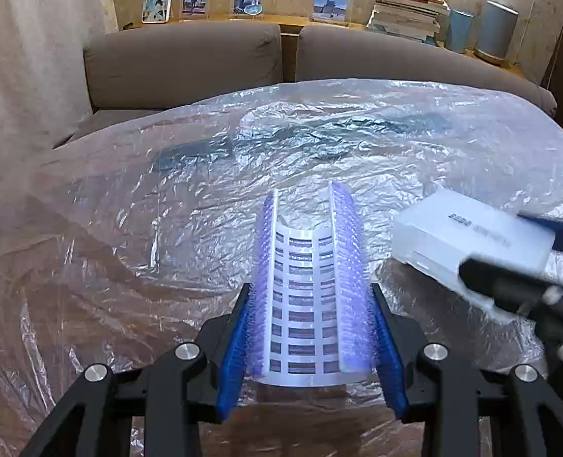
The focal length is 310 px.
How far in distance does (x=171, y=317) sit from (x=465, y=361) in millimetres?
142

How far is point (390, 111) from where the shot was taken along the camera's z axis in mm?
274

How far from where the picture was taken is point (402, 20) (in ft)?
2.73

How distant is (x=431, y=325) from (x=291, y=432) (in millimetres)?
92

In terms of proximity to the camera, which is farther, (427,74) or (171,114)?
(427,74)

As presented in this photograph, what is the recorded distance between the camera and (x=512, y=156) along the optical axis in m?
0.24

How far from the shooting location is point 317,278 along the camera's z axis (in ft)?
0.35

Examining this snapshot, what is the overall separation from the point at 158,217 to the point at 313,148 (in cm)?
12.7

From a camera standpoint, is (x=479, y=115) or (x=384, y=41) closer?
(x=479, y=115)

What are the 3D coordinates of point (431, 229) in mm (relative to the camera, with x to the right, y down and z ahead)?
(75, 1, 144)

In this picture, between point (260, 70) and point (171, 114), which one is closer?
point (171, 114)

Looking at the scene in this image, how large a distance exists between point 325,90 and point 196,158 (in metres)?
0.15

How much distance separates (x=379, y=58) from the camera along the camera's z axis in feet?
2.71

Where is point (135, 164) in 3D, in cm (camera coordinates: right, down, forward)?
(-12.0, -5.1, 23.2)

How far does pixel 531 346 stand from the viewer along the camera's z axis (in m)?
0.13

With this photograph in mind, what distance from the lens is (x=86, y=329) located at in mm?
151

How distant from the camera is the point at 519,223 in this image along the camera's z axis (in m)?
0.13

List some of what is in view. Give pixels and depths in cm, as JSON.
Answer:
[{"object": "round wooden table", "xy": [109, 269], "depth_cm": 17.5}, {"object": "brown sofa", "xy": [191, 61], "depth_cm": 97.7}, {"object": "box", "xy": [471, 244], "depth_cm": 12.6}]
